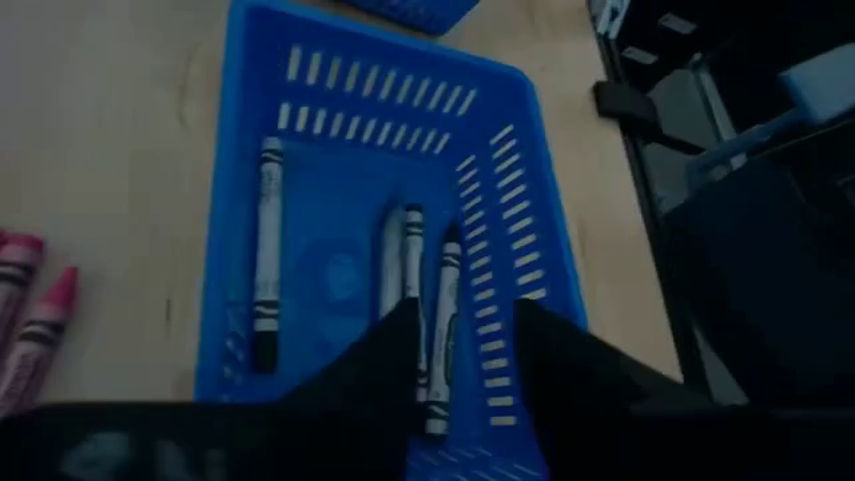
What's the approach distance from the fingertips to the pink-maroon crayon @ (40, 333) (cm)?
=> 1.2 cm
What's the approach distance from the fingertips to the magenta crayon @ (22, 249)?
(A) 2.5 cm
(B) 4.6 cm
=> A
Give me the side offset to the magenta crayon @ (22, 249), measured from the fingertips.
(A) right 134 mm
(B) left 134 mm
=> B
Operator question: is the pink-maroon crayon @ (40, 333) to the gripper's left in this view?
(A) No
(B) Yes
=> B
